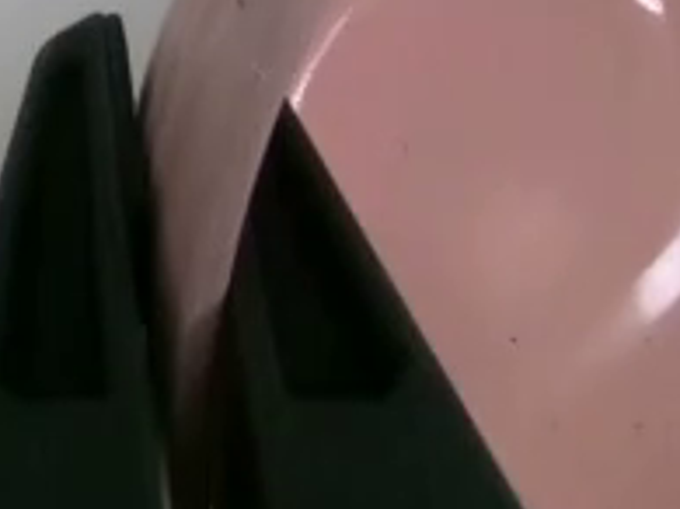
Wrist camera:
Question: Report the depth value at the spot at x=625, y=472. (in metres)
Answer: 0.18 m

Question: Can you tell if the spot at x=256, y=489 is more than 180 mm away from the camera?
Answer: no

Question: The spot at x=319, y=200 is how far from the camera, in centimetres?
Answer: 9 cm

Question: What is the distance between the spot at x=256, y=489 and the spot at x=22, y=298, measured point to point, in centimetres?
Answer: 2 cm

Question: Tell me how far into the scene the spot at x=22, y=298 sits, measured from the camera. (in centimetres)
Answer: 8 cm

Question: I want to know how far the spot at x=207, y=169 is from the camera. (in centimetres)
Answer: 9 cm

